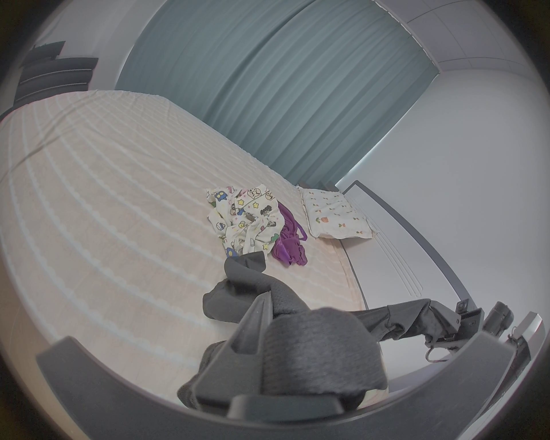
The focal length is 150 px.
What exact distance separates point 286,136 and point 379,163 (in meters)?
0.965

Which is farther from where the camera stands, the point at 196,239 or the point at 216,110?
the point at 216,110

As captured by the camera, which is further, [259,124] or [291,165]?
[291,165]

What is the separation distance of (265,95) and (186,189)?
4.563 feet

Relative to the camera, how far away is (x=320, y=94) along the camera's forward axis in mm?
1169

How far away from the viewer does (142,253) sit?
0.234 meters

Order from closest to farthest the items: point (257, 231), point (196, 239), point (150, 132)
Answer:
1. point (196, 239)
2. point (257, 231)
3. point (150, 132)

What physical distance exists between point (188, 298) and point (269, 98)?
1.691 meters

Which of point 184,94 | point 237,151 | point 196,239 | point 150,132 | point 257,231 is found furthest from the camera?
point 184,94

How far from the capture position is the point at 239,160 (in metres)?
0.944

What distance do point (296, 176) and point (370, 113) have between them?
1.106 m

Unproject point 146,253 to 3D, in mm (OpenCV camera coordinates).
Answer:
(-259, 68, 240)

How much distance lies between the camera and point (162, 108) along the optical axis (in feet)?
2.487

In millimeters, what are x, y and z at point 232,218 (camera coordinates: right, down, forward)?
(-127, -4, 437)

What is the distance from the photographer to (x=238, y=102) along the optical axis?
125.9 cm

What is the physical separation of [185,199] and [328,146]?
1.552 m

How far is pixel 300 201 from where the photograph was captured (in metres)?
1.144

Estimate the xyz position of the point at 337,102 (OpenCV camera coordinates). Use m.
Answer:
(0.641, -1.189, 1.198)

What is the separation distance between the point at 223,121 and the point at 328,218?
4.759 ft

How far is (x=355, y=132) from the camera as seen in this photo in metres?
1.346

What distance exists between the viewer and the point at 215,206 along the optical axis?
474 millimetres

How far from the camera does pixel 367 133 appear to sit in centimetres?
133.1

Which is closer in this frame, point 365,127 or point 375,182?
point 375,182
